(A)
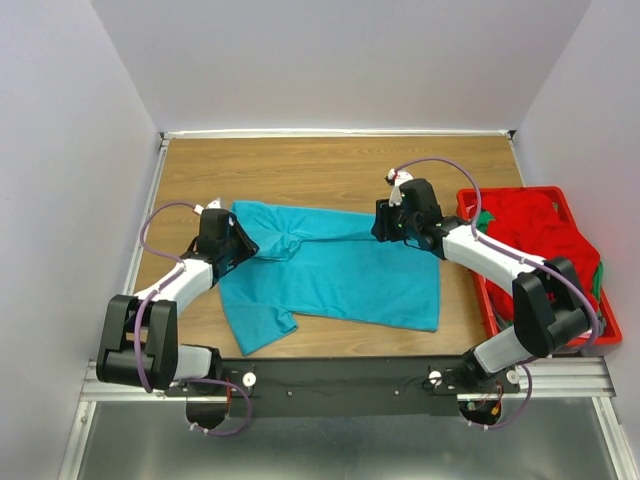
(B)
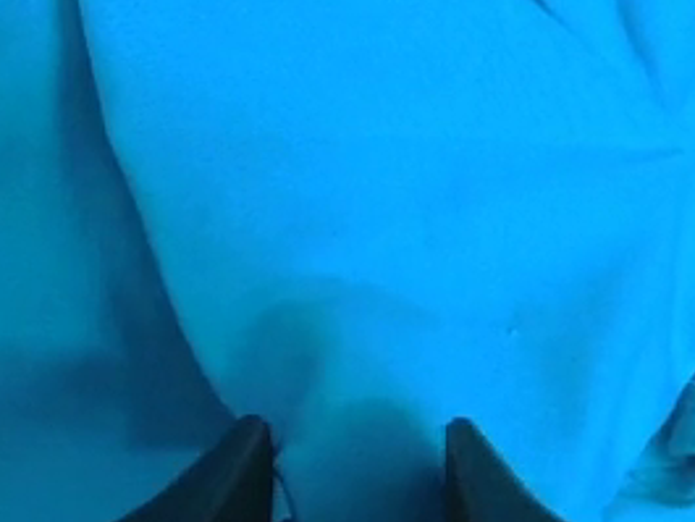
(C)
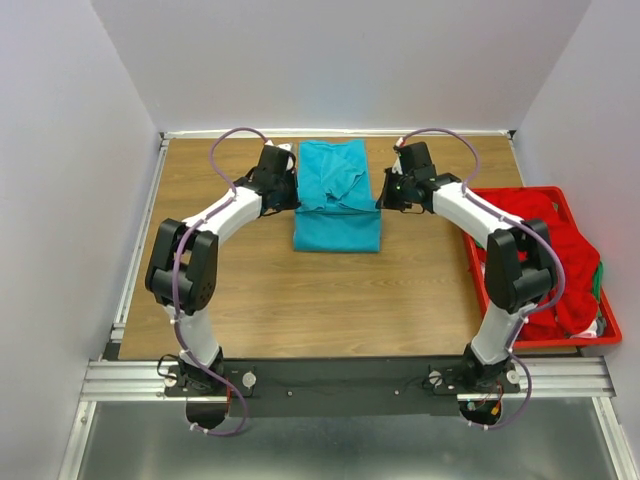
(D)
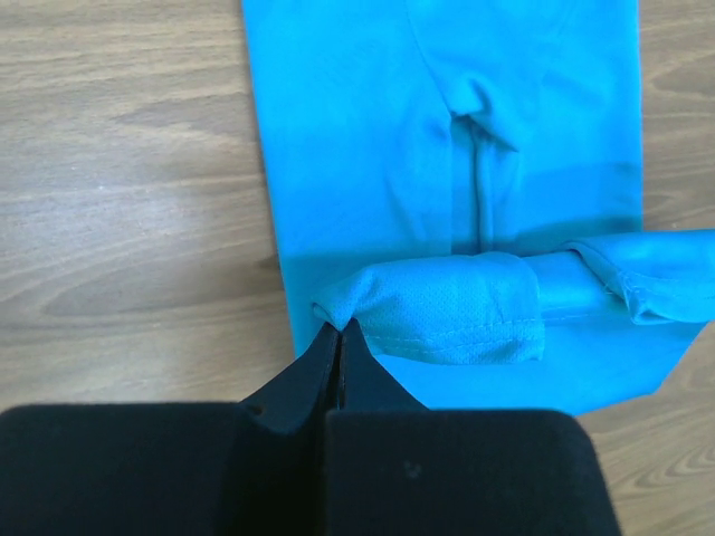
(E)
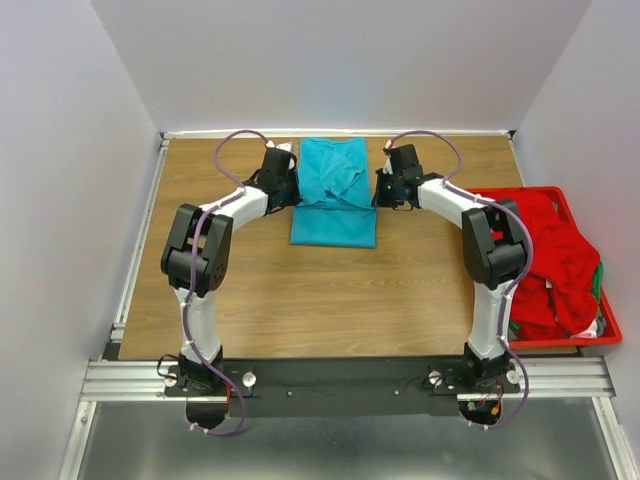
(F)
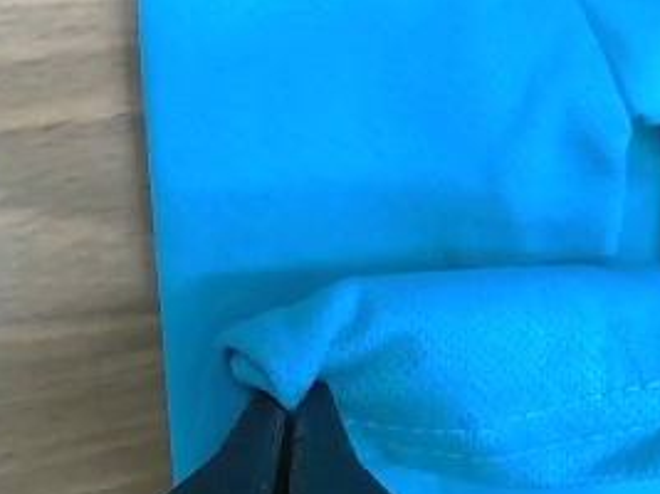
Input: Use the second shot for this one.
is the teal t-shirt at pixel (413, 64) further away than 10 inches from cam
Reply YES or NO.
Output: NO
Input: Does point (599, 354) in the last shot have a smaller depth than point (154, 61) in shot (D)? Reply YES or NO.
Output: YES
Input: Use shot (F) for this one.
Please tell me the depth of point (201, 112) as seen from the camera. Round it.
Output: 7 inches
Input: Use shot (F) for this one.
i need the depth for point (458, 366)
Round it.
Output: 6 inches
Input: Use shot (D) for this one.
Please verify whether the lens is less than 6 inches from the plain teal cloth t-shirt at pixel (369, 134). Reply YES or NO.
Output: NO
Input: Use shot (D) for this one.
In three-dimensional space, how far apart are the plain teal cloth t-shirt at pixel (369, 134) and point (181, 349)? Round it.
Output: 5 inches
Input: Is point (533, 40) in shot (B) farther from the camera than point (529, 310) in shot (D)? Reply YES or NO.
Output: YES
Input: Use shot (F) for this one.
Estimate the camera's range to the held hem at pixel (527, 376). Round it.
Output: 6 inches
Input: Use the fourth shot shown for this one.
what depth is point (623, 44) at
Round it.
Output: 10 inches
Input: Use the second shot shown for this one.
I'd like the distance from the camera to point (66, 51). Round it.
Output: 6 inches
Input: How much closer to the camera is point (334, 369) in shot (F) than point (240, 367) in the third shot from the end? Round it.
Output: 3 inches
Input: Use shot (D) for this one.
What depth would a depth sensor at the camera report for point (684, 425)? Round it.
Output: 13 inches
